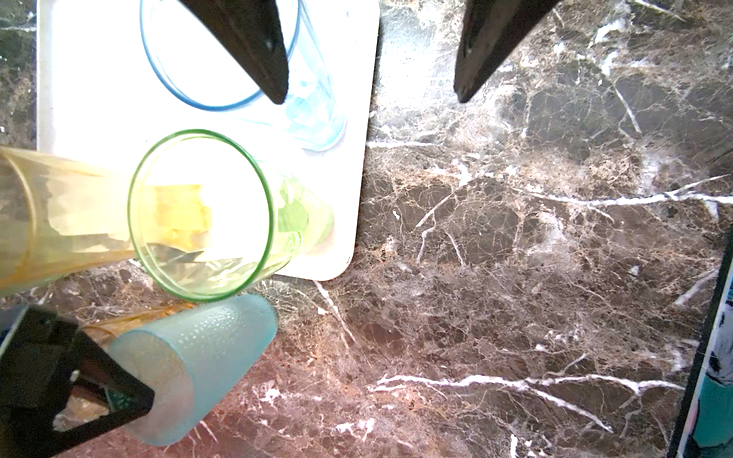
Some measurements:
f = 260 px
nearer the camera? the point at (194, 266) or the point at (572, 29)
point at (194, 266)

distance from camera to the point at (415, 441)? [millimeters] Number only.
277

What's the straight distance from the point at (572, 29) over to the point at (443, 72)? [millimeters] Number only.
113

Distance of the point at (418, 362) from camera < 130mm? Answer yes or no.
no

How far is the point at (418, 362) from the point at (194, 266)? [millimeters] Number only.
220

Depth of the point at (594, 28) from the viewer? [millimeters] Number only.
225

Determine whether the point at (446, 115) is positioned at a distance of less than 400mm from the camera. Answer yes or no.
yes

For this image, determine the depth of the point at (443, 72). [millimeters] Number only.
245

